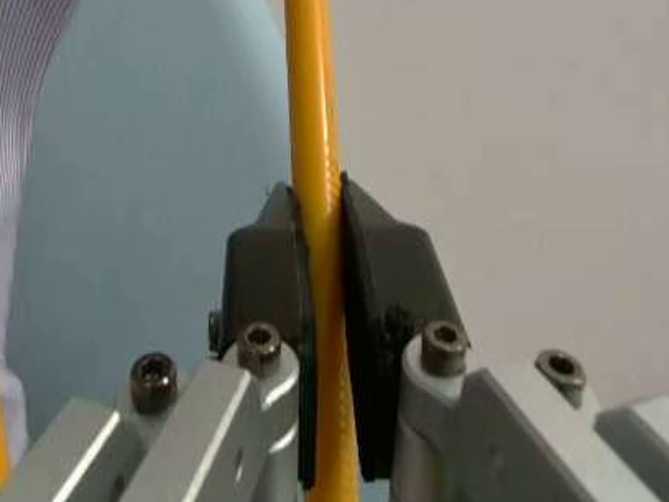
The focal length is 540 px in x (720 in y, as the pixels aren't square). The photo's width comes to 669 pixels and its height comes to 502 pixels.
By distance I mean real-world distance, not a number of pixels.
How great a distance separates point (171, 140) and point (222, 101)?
0.181 ft

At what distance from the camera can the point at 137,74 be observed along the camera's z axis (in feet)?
1.540

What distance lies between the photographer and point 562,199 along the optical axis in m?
0.552

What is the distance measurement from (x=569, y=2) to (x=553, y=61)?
1.78 inches

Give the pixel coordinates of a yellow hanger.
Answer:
(311,73)

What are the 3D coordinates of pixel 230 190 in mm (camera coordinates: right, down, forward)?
(-97, -42, 487)

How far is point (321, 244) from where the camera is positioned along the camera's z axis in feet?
0.418

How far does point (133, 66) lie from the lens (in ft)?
1.537

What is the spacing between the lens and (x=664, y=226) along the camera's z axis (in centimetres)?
56.8

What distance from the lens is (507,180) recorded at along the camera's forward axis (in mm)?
543

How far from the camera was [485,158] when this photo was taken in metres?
0.539

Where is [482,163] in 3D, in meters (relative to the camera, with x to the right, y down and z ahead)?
(0.142, -0.064, 0.539)

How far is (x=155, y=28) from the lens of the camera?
1.532 feet

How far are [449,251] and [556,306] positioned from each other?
0.369ft

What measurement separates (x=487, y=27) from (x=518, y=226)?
0.148m
